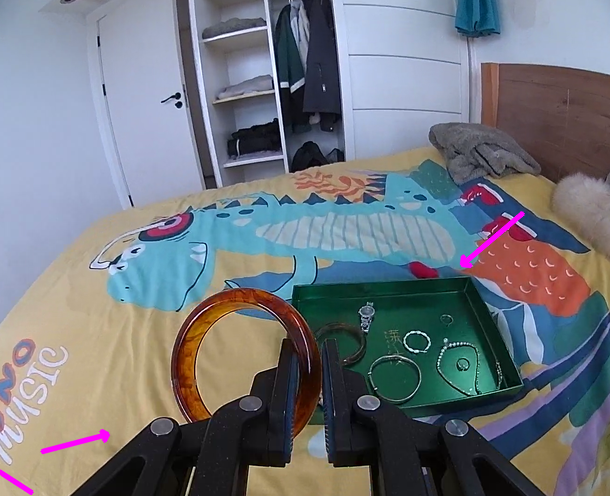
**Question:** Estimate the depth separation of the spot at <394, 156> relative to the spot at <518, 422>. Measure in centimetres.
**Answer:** 94.3 cm

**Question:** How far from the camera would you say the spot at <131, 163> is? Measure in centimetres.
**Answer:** 194.5 cm

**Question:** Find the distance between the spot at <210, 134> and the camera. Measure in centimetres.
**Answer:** 137.9 cm

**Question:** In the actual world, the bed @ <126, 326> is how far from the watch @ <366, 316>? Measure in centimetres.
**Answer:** 42.3 cm

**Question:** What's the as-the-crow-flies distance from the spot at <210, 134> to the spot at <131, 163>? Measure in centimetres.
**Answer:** 106.7 cm

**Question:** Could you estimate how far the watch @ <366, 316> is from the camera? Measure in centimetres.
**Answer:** 40.9 cm

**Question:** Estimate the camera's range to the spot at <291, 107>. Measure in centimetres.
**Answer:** 141.5 cm

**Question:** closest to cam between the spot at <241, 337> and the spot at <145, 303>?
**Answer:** The spot at <241, 337>

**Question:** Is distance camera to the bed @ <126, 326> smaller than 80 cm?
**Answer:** Yes

